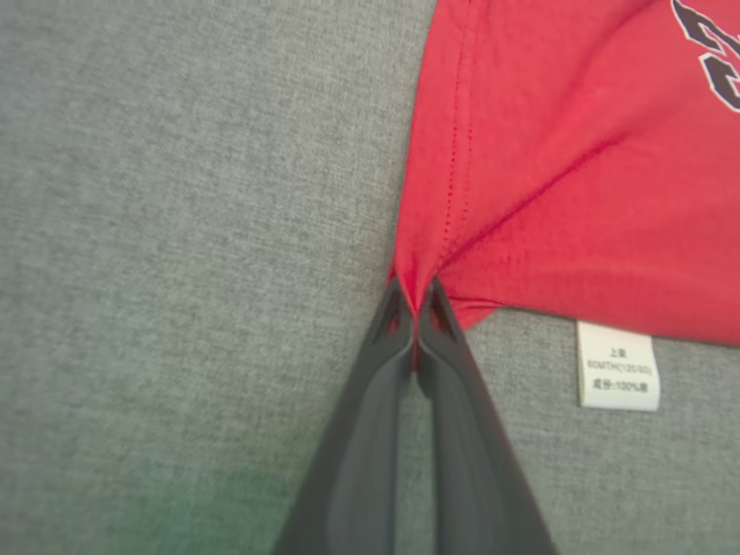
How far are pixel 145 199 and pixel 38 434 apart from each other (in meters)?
0.051

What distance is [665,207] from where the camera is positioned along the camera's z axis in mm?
121

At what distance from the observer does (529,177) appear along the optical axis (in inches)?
4.42

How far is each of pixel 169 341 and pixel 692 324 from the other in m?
0.150

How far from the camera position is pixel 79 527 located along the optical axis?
7.3 cm

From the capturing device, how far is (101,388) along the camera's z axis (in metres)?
0.078

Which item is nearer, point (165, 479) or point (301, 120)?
point (165, 479)

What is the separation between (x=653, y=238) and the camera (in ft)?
0.383

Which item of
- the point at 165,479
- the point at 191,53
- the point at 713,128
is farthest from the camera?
the point at 713,128

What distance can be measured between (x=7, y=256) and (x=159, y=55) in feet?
0.200

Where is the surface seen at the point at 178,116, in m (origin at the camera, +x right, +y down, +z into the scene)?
(-0.048, -0.040, 0.096)

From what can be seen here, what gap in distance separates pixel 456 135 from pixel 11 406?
123mm

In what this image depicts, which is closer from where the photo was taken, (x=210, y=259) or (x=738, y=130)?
(x=210, y=259)

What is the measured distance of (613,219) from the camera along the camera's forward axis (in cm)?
11.5

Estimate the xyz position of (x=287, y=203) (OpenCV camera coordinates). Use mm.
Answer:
(-20, -19, 95)

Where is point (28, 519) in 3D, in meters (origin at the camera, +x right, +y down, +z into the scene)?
(-0.063, 0.045, 0.071)

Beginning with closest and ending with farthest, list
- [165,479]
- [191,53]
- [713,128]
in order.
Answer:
[165,479] < [191,53] < [713,128]

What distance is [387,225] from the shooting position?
0.326 ft

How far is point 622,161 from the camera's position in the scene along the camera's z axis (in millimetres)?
124

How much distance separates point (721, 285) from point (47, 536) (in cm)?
19.2

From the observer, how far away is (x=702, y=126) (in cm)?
13.5

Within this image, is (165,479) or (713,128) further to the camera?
(713,128)

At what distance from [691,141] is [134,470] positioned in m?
0.201
